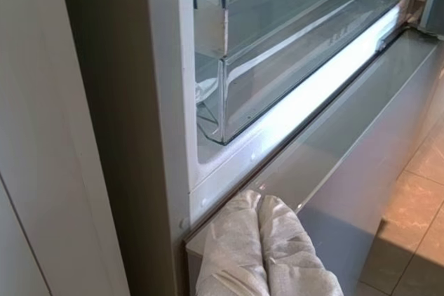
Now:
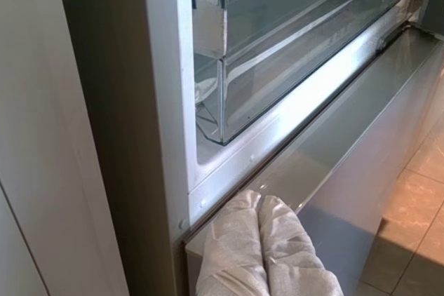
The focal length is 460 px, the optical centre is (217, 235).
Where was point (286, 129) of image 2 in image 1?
[286, 129]
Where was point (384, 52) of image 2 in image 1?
[383, 53]
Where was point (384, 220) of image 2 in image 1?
[383, 221]
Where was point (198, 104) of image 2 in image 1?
[199, 103]
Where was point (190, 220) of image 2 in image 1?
[190, 220]
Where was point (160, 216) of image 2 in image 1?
[161, 215]
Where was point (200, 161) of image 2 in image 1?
[201, 161]
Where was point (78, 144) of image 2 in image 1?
[80, 143]
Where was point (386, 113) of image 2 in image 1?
[386, 113]
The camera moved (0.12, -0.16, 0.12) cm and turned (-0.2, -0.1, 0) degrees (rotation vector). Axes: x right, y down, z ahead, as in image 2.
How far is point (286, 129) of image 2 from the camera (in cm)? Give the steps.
Same point in image 1: (286, 129)
Lens distortion: small
Without the rotation = (286, 129) rotated by (0.2, 0.1, 0) degrees = (287, 127)
Shift in y = 127 − 129 = -2 px, too small to triangulate
Estimated depth ≈ 51.3 cm
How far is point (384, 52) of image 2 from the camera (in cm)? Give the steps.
Same point in image 1: (383, 53)
Lens distortion: small
Without the rotation = (383, 53) rotated by (0.2, 0.1, 0) degrees = (384, 51)
Shift in y = 51 − 52 = -1 px, too small to triangulate
Estimated depth ≈ 66.6 cm
